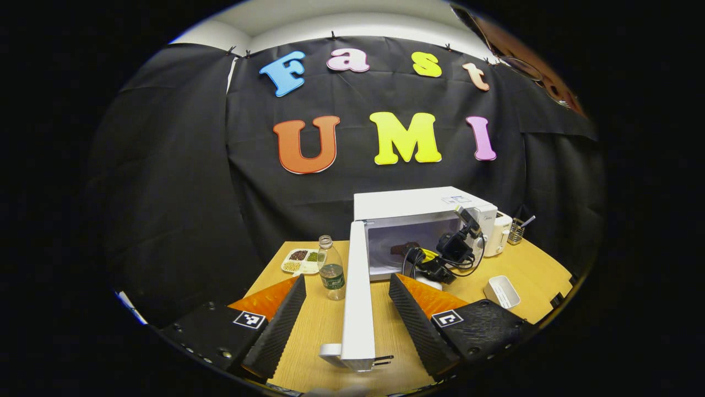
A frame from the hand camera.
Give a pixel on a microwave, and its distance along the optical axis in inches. (410, 203), 18.5in
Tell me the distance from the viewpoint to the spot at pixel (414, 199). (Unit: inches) 19.7in.
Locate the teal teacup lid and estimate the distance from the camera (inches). Not found.
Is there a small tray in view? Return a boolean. True
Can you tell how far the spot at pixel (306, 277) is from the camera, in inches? 20.0in.
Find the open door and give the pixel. (357, 298)
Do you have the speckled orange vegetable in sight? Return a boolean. False
